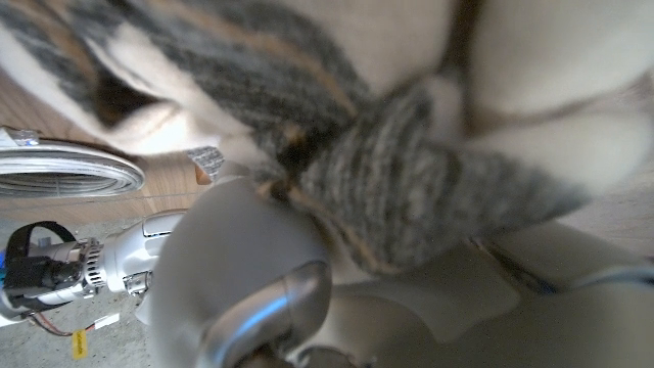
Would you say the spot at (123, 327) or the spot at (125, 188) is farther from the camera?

spot at (123, 327)

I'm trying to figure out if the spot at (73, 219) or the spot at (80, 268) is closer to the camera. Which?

spot at (80, 268)

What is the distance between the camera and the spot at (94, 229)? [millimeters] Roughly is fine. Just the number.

594

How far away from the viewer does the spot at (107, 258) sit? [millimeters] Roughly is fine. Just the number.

273

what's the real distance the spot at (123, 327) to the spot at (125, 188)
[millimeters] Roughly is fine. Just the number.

495

